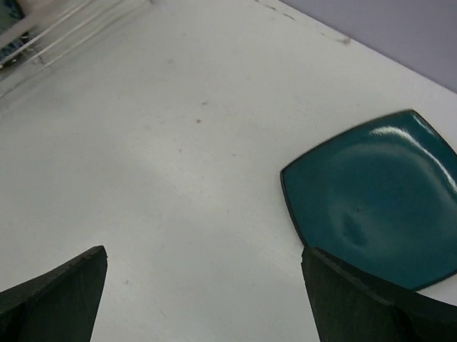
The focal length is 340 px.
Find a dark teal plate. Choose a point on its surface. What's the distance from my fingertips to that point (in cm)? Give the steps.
Where the fingertips would meet: pixel (202, 255), depth: about 14.9 cm
Dark teal plate: pixel (381, 196), depth: about 36.2 cm
Forward = object depth - fingertip depth = 36.2 - 14.9 = 21.3 cm
Right of the fingertips: about 19.2 cm
Down from the fingertips: about -3.0 cm
Straight-line distance = sqrt(forward^2 + right^2 + down^2) = sqrt(21.3^2 + 19.2^2 + (-3.0)^2) = 28.8 cm
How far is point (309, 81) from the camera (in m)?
0.430
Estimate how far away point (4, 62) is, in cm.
52.5
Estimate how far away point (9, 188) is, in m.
0.496
